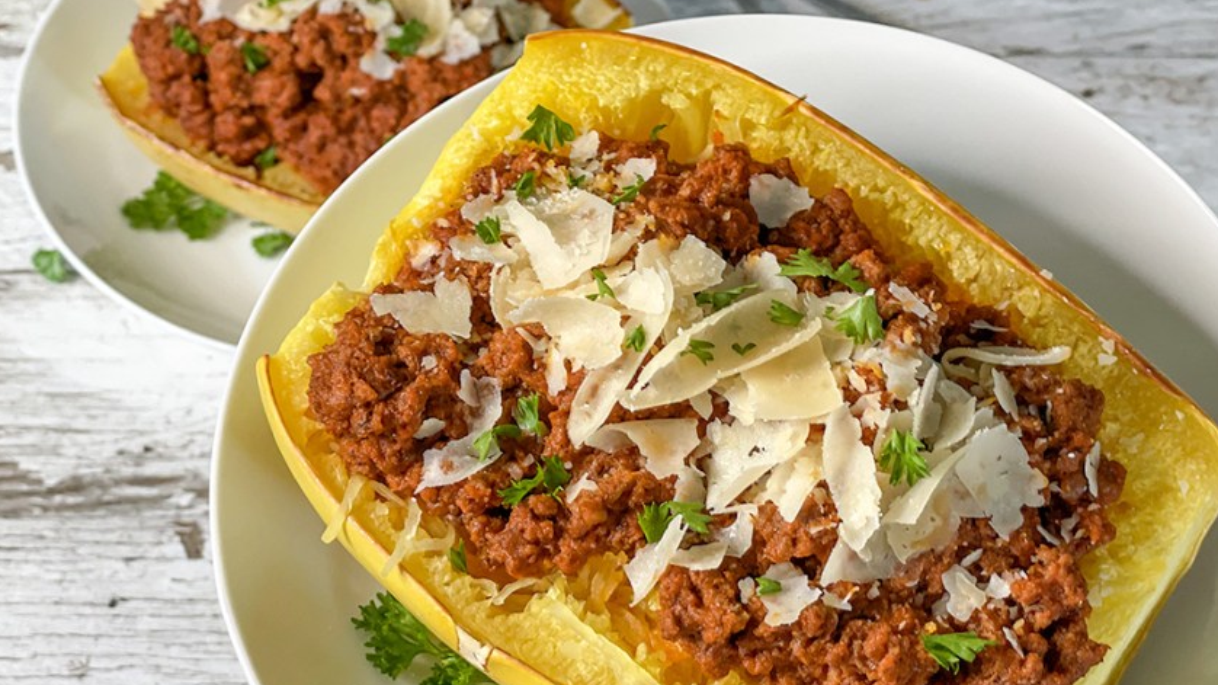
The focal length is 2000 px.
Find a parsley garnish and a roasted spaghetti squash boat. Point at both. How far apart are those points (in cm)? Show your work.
Parsley garnish: pixel (410, 646), depth ≈ 45.6 cm
Roasted spaghetti squash boat: pixel (750, 457), depth ≈ 41.7 cm
Difference across the image ≈ 8.7 cm
Depth difference = 45.6 - 41.7 = 3.9 cm
Distance = √(difference across the image² + depth difference²) = √(8.7² + 3.9²) = 9.5 cm
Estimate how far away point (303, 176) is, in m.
0.58
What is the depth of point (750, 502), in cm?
41.9
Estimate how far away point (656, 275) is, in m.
0.42
